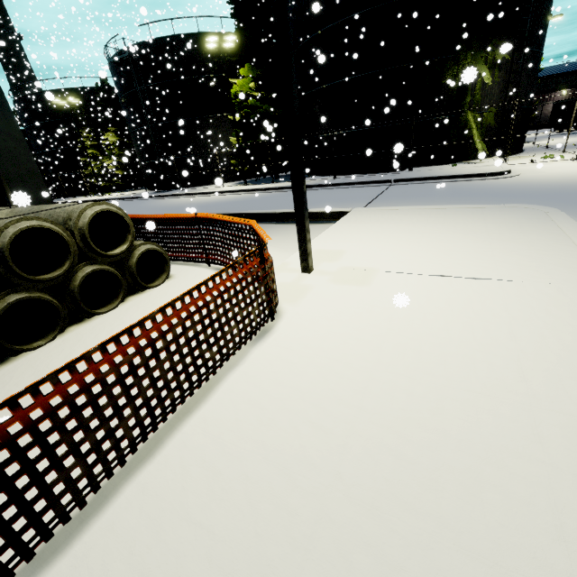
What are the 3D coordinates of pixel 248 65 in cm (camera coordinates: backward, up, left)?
(-2127, 1645, 296)

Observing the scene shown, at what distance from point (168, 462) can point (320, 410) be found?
1.30 metres

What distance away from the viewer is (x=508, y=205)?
7.96 metres

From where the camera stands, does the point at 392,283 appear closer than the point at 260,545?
No

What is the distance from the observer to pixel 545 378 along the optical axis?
2.57 meters

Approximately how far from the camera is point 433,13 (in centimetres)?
1622

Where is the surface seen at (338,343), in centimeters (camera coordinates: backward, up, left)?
(-338, -65, -59)

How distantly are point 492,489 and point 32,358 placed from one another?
5512 millimetres

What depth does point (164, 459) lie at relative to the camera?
2314mm

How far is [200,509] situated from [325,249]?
535cm

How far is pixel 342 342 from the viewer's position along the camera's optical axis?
134 inches

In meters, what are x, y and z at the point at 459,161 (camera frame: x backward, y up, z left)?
(-19.38, 8.51, -11.47)

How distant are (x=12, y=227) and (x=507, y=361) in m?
6.33

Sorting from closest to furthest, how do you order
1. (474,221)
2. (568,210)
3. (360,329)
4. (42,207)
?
(360,329), (42,207), (474,221), (568,210)

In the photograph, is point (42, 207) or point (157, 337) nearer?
point (157, 337)

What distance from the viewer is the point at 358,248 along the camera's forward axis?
6.30 metres

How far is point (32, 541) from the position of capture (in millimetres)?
1768

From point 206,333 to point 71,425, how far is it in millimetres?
1517

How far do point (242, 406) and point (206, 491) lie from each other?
756 millimetres

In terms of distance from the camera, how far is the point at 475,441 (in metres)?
2.13

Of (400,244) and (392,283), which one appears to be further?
(400,244)

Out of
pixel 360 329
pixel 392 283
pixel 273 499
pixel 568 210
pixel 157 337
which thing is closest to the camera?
pixel 273 499

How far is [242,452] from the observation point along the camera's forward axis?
7.50ft
